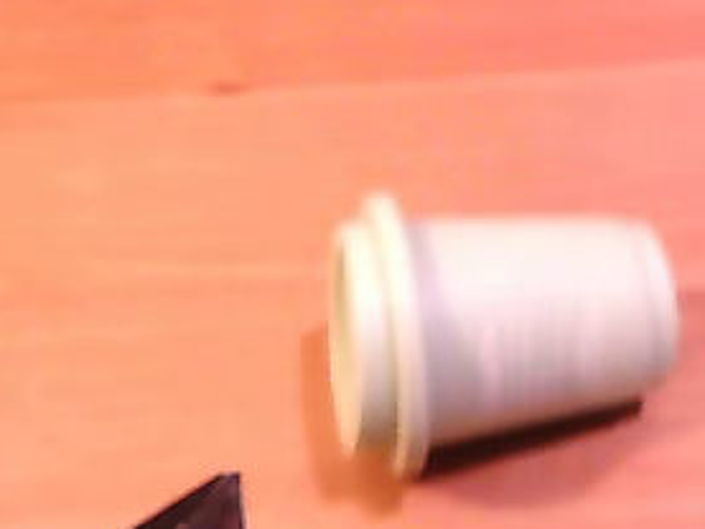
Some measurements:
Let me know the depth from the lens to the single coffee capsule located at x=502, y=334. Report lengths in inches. ~5.7 in
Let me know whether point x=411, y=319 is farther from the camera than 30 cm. no
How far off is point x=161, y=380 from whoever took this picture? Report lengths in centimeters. ~18.3 cm
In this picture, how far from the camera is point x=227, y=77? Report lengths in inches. ~9.0 in
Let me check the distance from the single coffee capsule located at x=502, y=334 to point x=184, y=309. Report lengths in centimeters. ~6.5 cm
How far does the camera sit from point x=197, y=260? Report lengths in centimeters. ~19.8 cm
